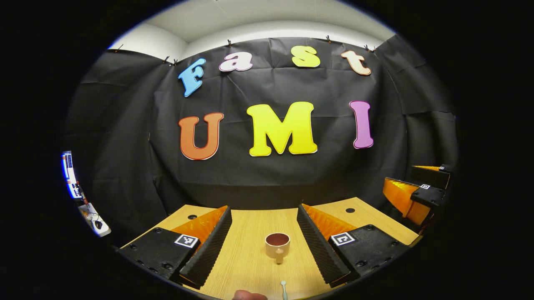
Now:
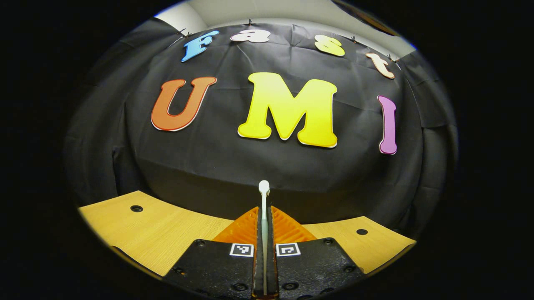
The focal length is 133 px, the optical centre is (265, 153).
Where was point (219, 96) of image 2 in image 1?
[229, 128]
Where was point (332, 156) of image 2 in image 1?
[315, 158]
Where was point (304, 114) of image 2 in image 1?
[291, 133]
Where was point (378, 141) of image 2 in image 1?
[352, 140]
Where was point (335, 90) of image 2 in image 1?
[312, 107]
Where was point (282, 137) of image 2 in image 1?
[279, 152]
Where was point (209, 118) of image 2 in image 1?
[228, 147]
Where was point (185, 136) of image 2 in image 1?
[214, 161]
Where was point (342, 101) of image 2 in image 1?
[319, 115]
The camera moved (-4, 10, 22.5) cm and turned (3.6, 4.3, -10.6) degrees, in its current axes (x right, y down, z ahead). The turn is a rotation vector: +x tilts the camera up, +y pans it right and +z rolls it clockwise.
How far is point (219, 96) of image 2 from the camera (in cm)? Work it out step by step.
In image 1: (229, 128)
Lens distortion: too large to triangulate
Estimated depth ≈ 41.1 cm
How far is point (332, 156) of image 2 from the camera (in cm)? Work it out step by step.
In image 1: (315, 158)
Lens distortion: too large to triangulate
Estimated depth ≈ 40.3 cm
